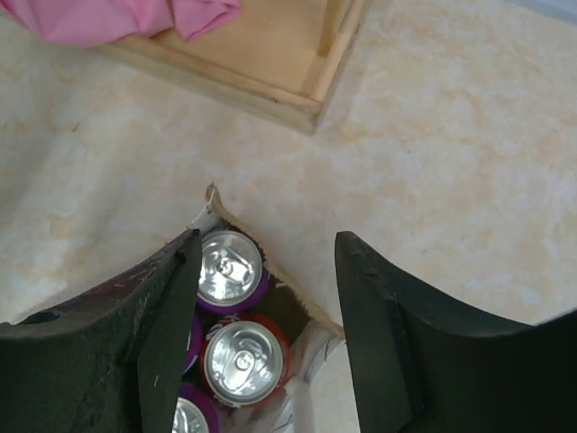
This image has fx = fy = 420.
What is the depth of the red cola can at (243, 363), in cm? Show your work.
Physical span ~ 6.0 cm
Edges: (243, 313), (243, 405)
Span in pixels = 405 - 313 = 92 px
Depth = focal length * physical span / span in pixels = 420 * 6.0 / 92 = 27.4 cm
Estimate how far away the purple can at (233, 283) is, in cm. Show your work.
Physical span ~ 5.8 cm
Edges: (231, 313), (238, 232)
Span in pixels = sqrt((238 - 231)**2 + (313 - 232)**2) = 81 px
Depth = focal length * physical span / span in pixels = 420 * 5.8 / 81 = 30.1 cm
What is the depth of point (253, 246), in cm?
30.6
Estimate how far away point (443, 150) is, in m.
0.459
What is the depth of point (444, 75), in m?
0.486
